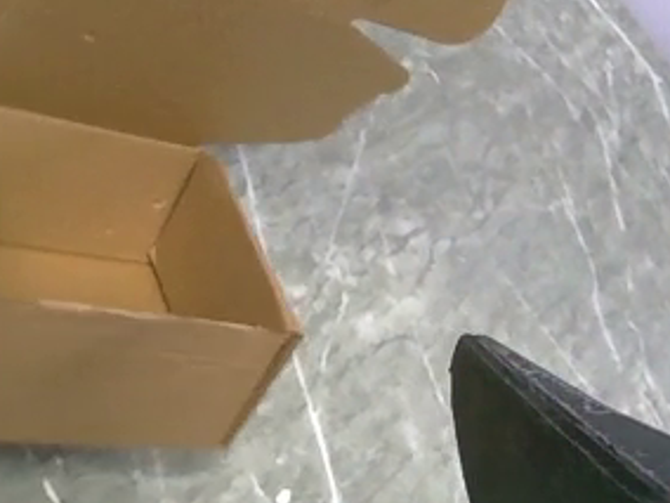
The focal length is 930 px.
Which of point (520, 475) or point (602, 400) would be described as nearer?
point (520, 475)

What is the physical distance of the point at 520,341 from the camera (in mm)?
506

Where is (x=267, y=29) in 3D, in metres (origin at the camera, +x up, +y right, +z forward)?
(0.071, -0.022, 0.293)

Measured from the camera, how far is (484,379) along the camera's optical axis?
0.14m

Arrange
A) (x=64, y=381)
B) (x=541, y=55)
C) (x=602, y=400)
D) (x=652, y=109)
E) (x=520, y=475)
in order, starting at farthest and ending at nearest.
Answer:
(x=652, y=109)
(x=541, y=55)
(x=602, y=400)
(x=64, y=381)
(x=520, y=475)

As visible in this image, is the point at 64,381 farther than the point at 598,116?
No

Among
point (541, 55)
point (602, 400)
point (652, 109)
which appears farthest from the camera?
point (652, 109)

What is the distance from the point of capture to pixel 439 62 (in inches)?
22.85

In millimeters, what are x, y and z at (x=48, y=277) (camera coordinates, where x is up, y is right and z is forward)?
(-10, -111, 348)

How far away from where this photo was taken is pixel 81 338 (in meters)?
0.27

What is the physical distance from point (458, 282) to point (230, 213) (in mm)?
194

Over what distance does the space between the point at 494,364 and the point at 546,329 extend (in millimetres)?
404

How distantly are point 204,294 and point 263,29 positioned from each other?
0.345 feet

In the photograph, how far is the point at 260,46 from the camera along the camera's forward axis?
299 mm

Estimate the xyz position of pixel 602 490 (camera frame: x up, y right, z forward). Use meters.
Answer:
(-0.023, 0.026, 0.093)

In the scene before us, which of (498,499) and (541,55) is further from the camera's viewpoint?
(541,55)

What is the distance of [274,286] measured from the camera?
316mm

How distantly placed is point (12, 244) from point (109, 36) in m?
0.11

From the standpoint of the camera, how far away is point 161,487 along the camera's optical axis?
1.161 feet

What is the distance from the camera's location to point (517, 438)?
0.12 metres

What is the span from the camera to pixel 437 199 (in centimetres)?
52.1

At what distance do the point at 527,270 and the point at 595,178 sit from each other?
0.380ft

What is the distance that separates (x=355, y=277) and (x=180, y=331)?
0.19 meters
